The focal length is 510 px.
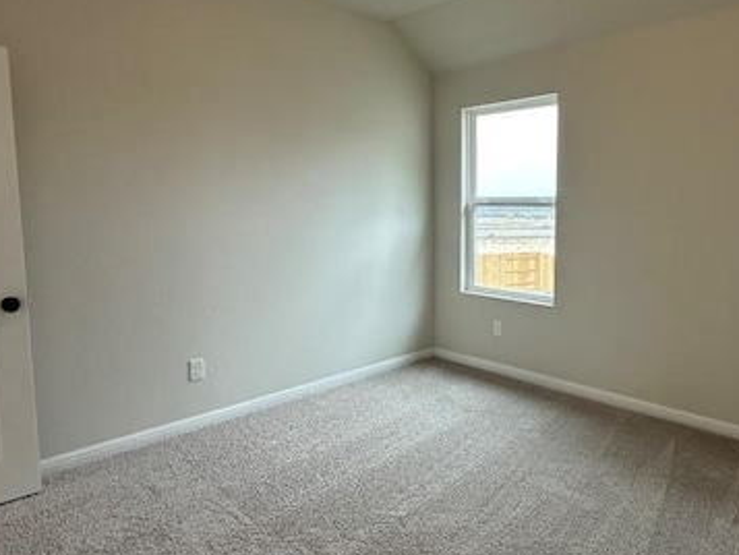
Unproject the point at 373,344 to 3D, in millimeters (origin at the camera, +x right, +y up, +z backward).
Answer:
(72, -510, -4057)

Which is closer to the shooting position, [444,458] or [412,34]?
[444,458]

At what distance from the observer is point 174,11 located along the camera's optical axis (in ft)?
9.51

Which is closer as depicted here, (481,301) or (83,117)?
(83,117)

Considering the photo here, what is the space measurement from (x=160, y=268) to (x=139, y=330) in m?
0.35

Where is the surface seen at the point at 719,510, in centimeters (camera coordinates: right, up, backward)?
(154, -101, -211)

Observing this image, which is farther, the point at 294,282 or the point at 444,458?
the point at 294,282

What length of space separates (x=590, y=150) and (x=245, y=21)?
2306 mm

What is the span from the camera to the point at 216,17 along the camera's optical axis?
3035mm

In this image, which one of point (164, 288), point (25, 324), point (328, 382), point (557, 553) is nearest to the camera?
point (557, 553)

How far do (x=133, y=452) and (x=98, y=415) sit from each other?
0.89 ft

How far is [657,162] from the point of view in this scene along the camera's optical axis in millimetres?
2904

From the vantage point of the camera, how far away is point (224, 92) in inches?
123

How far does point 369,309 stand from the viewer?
3.99m

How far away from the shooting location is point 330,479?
102 inches

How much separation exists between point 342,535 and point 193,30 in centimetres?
270

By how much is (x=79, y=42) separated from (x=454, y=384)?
3028 mm

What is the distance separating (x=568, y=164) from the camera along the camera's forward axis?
3334mm

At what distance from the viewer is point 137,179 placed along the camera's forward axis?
2914 millimetres

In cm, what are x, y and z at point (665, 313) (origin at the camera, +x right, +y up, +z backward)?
(185, -22, -298)

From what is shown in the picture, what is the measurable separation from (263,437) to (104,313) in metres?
1.07

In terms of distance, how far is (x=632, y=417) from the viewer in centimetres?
308

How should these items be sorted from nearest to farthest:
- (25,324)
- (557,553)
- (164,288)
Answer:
(557,553), (25,324), (164,288)
